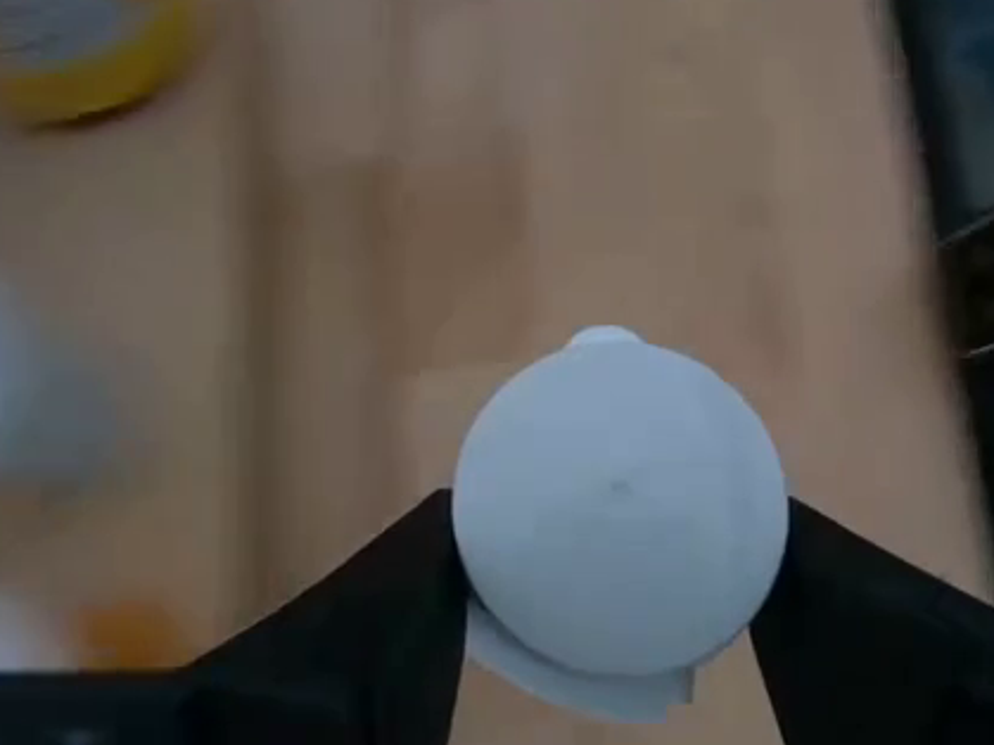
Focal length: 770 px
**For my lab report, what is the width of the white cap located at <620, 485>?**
It measures about 38 mm.

